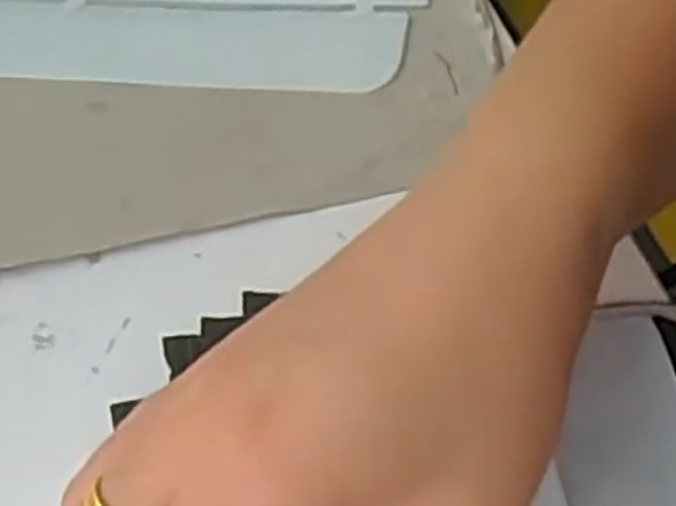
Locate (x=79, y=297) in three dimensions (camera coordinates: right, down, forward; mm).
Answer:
(-69, 12, 271)

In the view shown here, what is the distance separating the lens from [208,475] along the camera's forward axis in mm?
181

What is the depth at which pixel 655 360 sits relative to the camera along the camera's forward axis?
26.3cm

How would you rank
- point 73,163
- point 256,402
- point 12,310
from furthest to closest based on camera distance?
point 73,163
point 12,310
point 256,402

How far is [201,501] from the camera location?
7.12 inches

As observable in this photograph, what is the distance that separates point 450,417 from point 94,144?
16.0 centimetres

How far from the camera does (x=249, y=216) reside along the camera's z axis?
0.292 meters

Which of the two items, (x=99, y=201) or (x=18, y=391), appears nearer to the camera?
(x=18, y=391)

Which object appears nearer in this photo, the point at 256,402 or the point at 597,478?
the point at 256,402

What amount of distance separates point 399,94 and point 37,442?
0.150 m

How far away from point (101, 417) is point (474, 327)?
4.29 inches

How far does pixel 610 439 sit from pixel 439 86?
0.123 meters

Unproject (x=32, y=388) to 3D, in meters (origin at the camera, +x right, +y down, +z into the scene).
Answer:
(-0.077, 0.034, 0.256)

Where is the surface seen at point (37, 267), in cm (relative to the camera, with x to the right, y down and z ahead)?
(-8.2, 0.4, 27.4)

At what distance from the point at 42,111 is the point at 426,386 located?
0.574 ft

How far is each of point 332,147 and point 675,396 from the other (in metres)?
0.117

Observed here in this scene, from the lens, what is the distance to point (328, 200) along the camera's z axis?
29.7 cm

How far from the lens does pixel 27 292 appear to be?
27.0 cm

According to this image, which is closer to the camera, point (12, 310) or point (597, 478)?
point (597, 478)

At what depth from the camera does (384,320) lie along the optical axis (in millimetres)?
189

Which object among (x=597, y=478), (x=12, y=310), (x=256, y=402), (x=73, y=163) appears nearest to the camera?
(x=256, y=402)

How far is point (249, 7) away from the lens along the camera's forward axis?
1.133ft

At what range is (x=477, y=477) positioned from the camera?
18.9 centimetres
